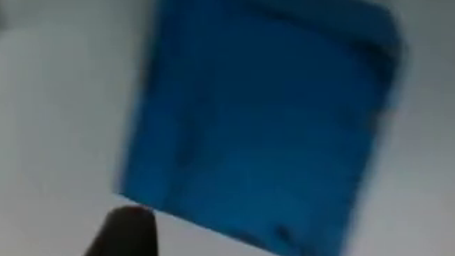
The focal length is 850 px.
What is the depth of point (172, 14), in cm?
17.1
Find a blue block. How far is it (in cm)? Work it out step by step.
Location: (271, 73)
Endpoints: (147, 74), (374, 144)
Apparent size = √((374 - 147)² + (144 - 74)²) = 238 px
Real size ≈ 4.7 cm
Depth = focal length × real size / apparent size = 850 × 4.7 / 238 = 16.8 cm
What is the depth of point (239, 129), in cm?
17.2
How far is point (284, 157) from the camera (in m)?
0.171
